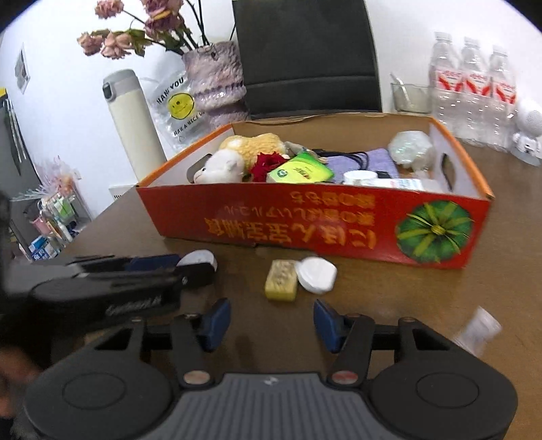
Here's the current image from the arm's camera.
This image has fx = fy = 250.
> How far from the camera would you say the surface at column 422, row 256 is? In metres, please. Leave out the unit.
0.170
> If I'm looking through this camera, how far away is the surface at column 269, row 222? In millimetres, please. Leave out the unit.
205
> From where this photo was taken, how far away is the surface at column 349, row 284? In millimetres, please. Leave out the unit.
183
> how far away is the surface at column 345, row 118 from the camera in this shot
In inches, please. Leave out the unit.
12.5
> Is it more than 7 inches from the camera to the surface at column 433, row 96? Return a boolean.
true
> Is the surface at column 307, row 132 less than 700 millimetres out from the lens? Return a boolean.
true
